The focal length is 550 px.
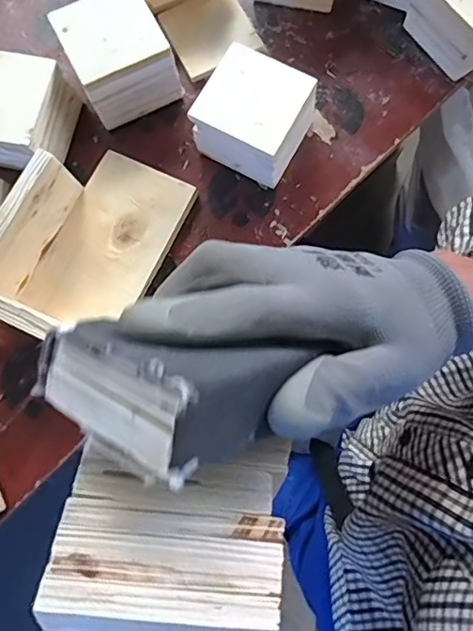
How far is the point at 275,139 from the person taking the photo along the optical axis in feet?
1.58

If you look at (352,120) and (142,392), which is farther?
(352,120)

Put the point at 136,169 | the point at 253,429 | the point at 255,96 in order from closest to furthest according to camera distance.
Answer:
the point at 253,429 → the point at 255,96 → the point at 136,169

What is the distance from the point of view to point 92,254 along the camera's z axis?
546 millimetres

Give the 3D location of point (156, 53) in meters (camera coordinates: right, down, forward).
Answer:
(-0.075, -0.247, 0.502)

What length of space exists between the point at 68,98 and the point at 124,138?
66 millimetres

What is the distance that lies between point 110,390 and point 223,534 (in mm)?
79

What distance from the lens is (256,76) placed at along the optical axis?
0.49 m

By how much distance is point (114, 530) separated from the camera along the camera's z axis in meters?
0.23

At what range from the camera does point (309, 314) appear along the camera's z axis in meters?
0.24

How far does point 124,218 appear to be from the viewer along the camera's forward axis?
548mm

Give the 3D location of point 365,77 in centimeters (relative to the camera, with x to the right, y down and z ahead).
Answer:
(14.1, -26.1, 56.6)

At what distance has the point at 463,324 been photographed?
0.909 feet

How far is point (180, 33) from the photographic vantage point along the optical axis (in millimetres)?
580

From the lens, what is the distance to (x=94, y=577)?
22.1 centimetres

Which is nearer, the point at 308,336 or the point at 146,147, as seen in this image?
the point at 308,336

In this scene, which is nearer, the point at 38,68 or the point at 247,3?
the point at 38,68

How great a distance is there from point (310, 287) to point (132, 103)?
15.30 inches

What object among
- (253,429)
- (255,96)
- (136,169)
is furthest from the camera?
(136,169)

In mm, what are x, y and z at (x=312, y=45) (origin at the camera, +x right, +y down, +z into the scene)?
(84, -302, 581)

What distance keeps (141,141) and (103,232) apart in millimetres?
111

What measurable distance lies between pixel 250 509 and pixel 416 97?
1.594 ft

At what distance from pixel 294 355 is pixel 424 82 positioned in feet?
1.50
